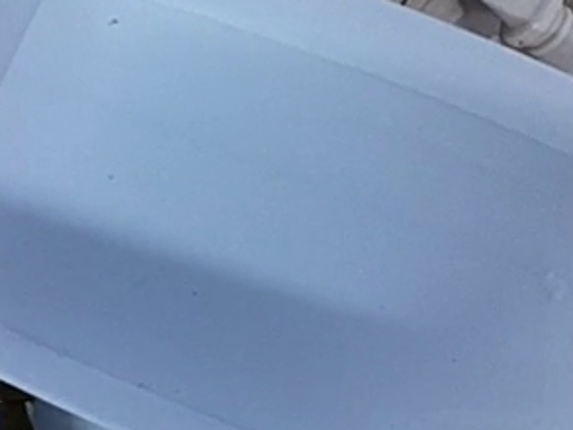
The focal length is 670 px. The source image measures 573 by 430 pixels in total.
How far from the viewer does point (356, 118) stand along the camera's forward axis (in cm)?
13.5

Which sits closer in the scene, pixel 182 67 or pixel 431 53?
pixel 431 53

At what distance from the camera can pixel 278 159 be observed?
134mm

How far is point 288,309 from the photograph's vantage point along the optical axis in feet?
0.426

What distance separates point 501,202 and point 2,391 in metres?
0.107

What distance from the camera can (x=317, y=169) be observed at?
133 mm

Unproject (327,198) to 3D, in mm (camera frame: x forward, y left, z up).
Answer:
(133, -8, 3)

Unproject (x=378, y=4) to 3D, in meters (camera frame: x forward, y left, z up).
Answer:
(0.107, -0.015, 0.035)

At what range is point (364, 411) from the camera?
0.127 m

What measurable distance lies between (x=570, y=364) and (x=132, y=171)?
9.9 cm

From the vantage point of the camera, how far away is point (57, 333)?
5.11 inches

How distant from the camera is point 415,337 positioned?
0.128 meters

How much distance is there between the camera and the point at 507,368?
0.127 metres

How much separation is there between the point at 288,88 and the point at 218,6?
0.074ft

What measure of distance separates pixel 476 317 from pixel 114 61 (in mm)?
93

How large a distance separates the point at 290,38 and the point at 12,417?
9.4 cm

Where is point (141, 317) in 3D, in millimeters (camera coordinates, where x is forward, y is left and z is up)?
(130, 29, -20)

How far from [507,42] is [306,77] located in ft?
0.137

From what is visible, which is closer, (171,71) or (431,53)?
(431,53)

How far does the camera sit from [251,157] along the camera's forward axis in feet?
0.440
